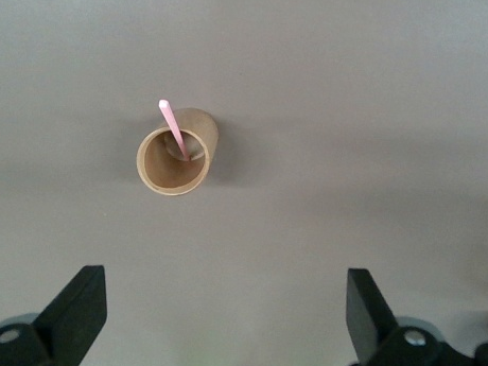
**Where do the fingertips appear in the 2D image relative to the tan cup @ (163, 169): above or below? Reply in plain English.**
In the 2D image, the fingertips are below the tan cup @ (163, 169).

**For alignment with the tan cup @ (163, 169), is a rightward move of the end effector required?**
No.

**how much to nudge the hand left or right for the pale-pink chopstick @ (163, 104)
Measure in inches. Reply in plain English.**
Laterally, the pale-pink chopstick @ (163, 104) lies away from the gripper tips by 2.8 in to the left.

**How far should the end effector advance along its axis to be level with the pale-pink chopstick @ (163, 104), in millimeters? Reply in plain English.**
The forward distance from the fingertips along the tool axis to the pale-pink chopstick @ (163, 104) is 217 mm.

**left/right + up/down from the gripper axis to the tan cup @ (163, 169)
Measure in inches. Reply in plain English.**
To center the tan cup @ (163, 169) on the tool axis, the gripper moves 4.0 in to the left and 1.2 in down.

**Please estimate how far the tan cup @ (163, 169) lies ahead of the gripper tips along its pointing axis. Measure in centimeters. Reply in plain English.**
The along-axis distance from the fingertips to the tan cup @ (163, 169) works out to 34.4 cm.

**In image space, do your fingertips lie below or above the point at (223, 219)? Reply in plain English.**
The fingertips appear below the point at (223, 219) in the shot.

